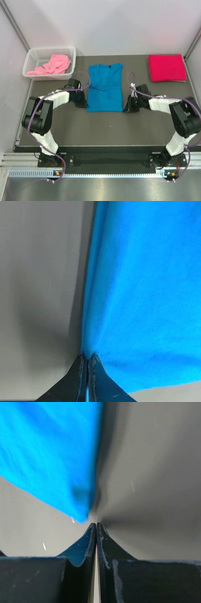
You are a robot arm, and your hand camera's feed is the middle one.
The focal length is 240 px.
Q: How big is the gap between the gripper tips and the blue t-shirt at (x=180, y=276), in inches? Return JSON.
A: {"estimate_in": 3.0}
